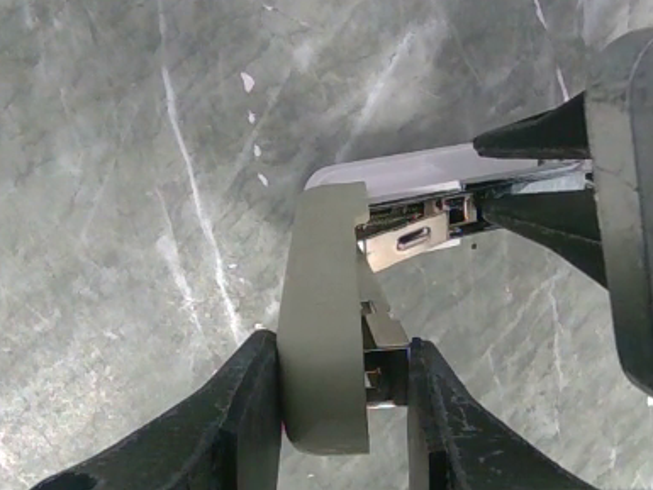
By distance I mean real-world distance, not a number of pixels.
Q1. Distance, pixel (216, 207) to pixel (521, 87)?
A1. 4.5 inches

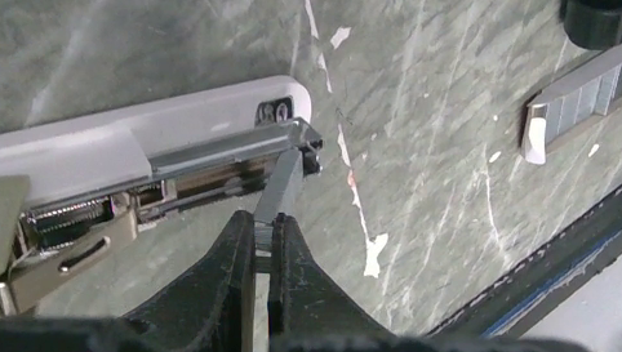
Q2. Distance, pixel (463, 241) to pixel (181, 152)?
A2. 8.7 inches

